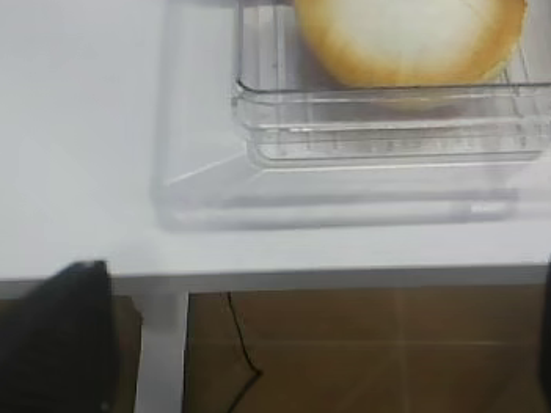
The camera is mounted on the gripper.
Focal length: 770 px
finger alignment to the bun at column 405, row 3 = right by 35 millimetres, then up by 16 millimetres
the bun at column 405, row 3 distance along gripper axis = 214 millimetres
